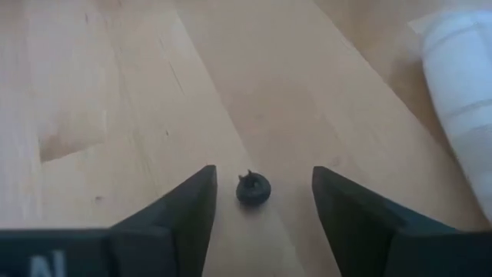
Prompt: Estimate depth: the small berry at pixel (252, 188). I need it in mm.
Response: 113 mm from the camera.

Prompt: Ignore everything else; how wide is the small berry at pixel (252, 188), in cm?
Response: I'd put it at 1.5 cm.

